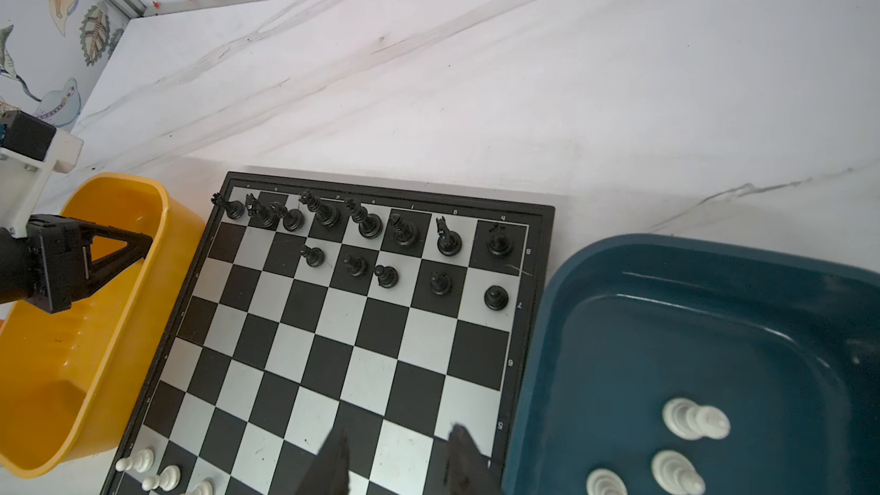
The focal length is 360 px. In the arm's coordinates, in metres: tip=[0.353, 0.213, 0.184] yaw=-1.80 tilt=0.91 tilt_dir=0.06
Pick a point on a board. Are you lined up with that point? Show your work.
Board: at (338, 353)
Where the gripper would land if lowered straight down: (475, 416)
Error right in the image ≈ -0.096 m
Error up in the image ≈ 0.040 m
Image right, in the arm's axes = (cos(yaw), sin(yaw)) = (cos(-1.80), sin(-1.80)) = (-0.227, -0.974)
Image up, in the arm's axes = (-sin(yaw), cos(yaw)) = (0.974, -0.227)
Move = error right × image right + error up × image up = -0.096 × (-0.227, -0.974) + 0.040 × (0.974, -0.227) = (0.061, 0.084) m
Target = tip + move = (0.353, 0.213) + (0.061, 0.084) = (0.414, 0.297) m
Distance to move = √(0.061² + 0.084²) = 0.104 m
Lined up (within 0.02 m)? 0.104 ≥ 0.02, so no
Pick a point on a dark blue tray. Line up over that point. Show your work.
Dark blue tray: at (726, 298)
Where the gripper would land if lowered straight down: (475, 416)
Error right in the image ≈ 0.150 m
Error up in the image ≈ 0.059 m
Image right, in the arm's axes = (cos(yaw), sin(yaw)) = (cos(-1.80), sin(-1.80)) = (-0.227, -0.974)
Image up, in the arm's axes = (-sin(yaw), cos(yaw)) = (0.974, -0.227)
Move = error right × image right + error up × image up = 0.150 × (-0.227, -0.974) + 0.059 × (0.974, -0.227) = (0.023, -0.159) m
Target = tip + move = (0.353, 0.213) + (0.023, -0.159) = (0.376, 0.054) m
Distance to move = √(0.023² + (-0.159)²) = 0.161 m
Lined up before the move (within 0.02 m)? 0.161 ≥ 0.02, so no
